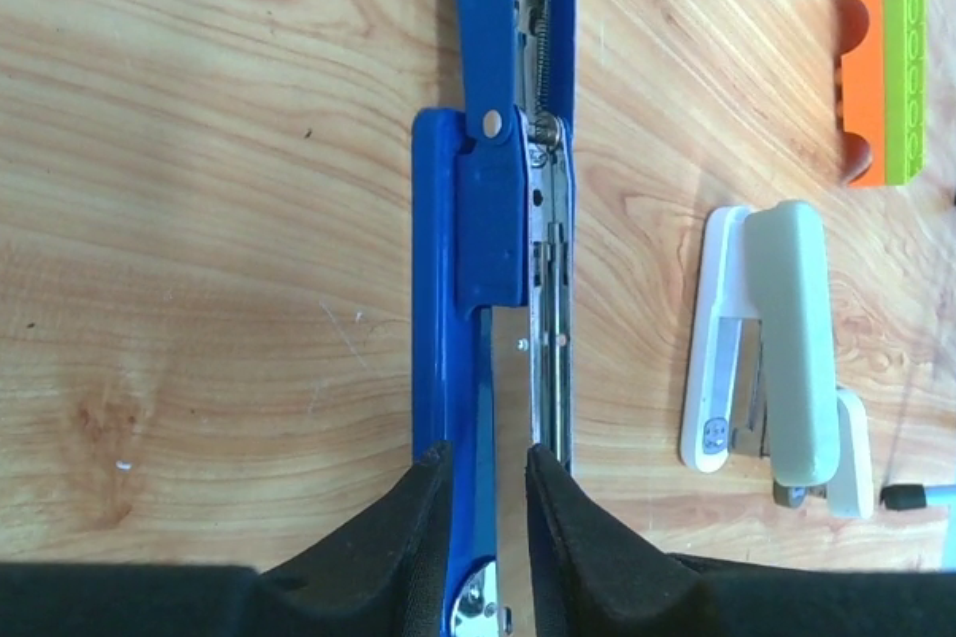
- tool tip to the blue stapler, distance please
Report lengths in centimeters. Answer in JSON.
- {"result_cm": 6.1}
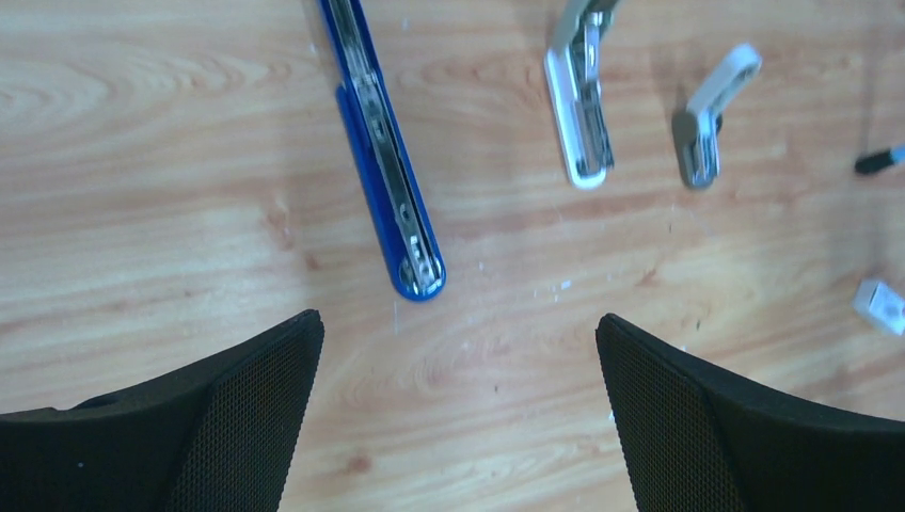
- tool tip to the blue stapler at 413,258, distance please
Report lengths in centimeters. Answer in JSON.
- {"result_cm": 15.2}
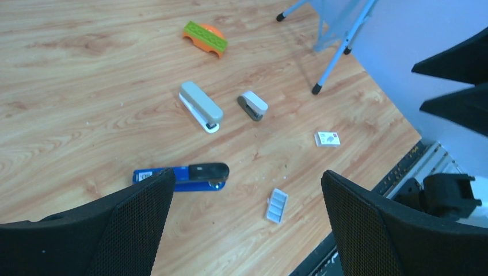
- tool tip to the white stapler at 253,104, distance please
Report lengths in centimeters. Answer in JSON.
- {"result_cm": 37.1}
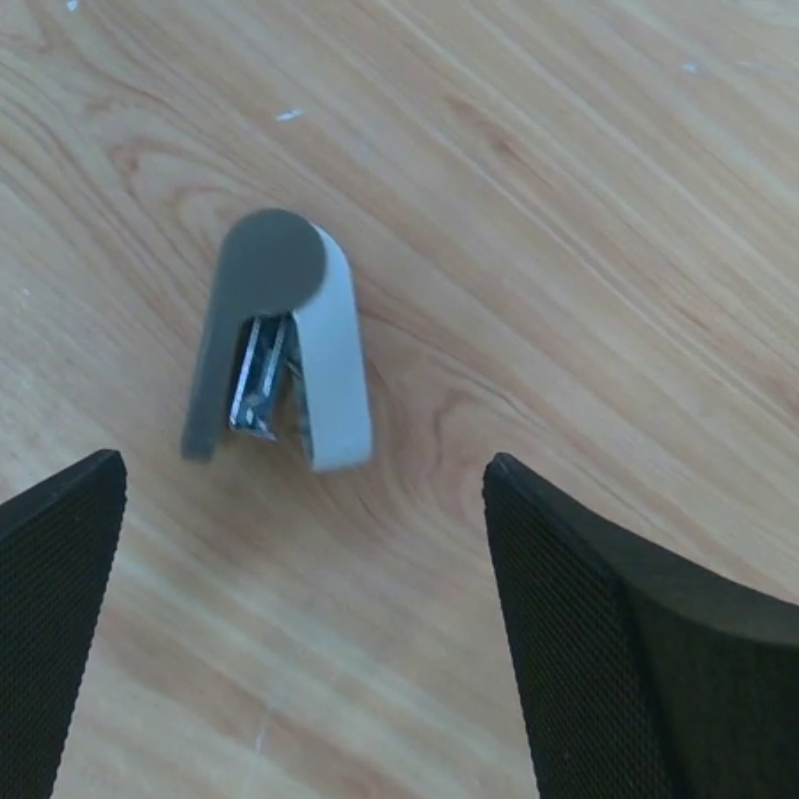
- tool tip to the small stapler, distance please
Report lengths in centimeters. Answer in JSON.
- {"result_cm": 5.5}
